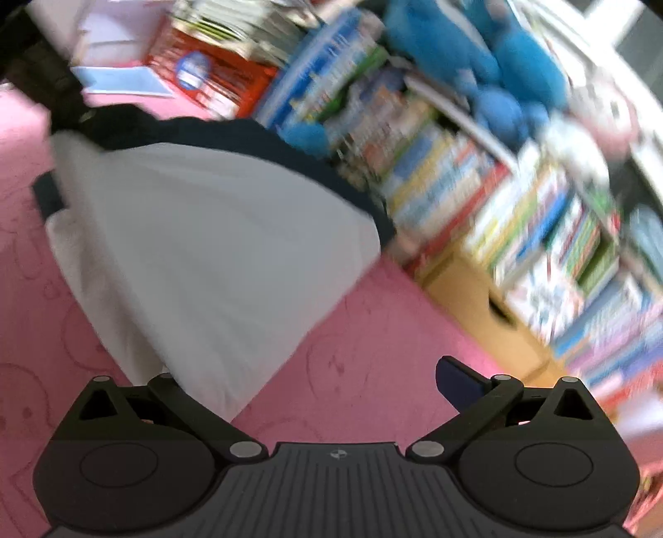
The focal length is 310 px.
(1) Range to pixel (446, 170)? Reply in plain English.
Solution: The distance between the lens and pixel (446, 170) is 0.432 metres.
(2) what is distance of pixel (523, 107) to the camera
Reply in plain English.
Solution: Pixel (523, 107) is at a depth of 0.365 metres.
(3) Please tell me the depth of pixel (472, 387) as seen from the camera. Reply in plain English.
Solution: The distance from the camera to pixel (472, 387) is 0.098 metres.
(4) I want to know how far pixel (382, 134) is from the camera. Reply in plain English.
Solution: From the viewpoint of this photo, pixel (382, 134) is 0.445 metres away.
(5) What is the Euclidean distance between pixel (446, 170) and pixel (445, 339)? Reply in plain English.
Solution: In the real scene, pixel (446, 170) and pixel (445, 339) are separated by 0.248 metres, point to point.
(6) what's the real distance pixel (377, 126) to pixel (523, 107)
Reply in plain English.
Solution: Measured point to point, pixel (377, 126) and pixel (523, 107) are 0.239 metres apart.
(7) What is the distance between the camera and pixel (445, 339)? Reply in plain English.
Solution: In camera coordinates, pixel (445, 339) has a depth of 0.402 metres.
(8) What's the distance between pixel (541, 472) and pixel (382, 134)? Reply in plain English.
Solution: Pixel (541, 472) and pixel (382, 134) sit about 0.485 metres from each other.
